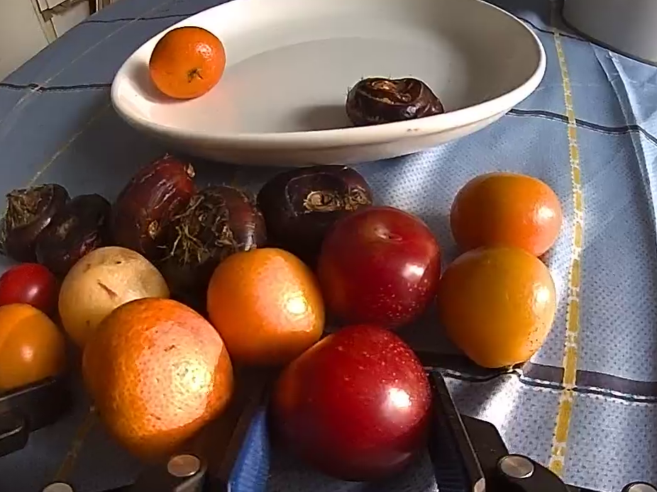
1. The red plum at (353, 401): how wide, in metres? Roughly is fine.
0.04 m
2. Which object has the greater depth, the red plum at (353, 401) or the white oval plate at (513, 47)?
the white oval plate
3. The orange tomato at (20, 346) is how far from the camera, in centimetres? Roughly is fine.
11 cm
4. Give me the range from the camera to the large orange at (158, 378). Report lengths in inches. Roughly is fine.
4 in
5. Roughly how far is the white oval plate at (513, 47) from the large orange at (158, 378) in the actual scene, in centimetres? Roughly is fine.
26 cm
